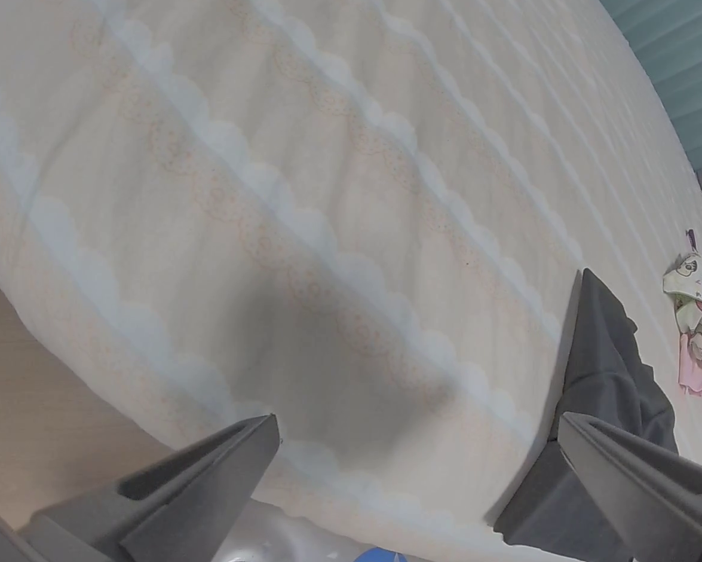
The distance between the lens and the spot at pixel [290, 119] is 138 mm.
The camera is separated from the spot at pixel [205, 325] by 115 mm.
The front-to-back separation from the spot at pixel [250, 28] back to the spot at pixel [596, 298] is 62 mm.
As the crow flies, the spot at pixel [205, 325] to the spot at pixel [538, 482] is 206 mm.
